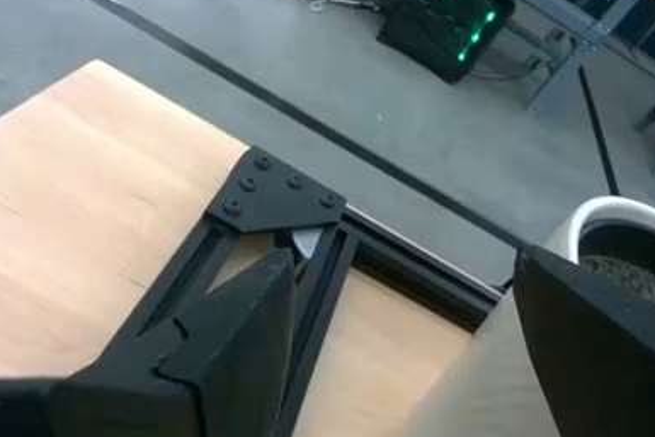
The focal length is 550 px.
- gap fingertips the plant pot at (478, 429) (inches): 3.5
